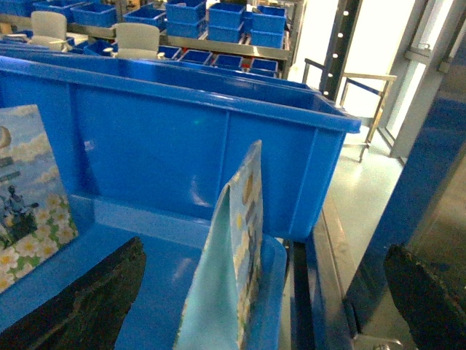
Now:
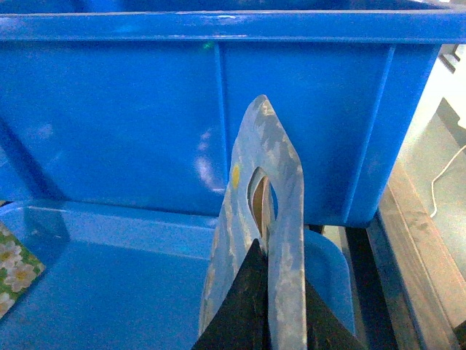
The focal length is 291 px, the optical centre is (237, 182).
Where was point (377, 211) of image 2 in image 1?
[311, 231]
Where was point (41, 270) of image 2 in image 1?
[76, 235]
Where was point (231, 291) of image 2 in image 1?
on the gripper
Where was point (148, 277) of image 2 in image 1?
[150, 252]
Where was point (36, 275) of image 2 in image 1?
[73, 237]
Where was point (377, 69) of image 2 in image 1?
[310, 140]
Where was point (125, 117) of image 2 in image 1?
[162, 142]
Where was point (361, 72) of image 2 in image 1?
[302, 140]
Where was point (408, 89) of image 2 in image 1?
[327, 153]
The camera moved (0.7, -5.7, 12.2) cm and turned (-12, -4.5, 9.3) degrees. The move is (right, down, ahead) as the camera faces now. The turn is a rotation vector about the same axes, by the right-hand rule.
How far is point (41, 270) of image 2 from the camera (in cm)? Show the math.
Match in image 1: (76, 235)
Lens distortion: small
Corrected for the turn = (76, 235) rotated by (12, 4.5, -9.3) degrees = (113, 195)
Disparity in y = 195 - 270 = -75 px
Pixels from centre = 195 - 182 = 13 px
Depth = (focal length · move down - pixels from centre · move ahead) / disparity = (291 · (-5.7) - 13 · 12.2) / (-75) = (-1658.7 - 158.6) / (-75) = -1817.3 / (-75) = 24.2 cm
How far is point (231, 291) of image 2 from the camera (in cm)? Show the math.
Match in image 1: it moves with the camera, so can't triangulate
Estimated depth ≈ 7.1 cm
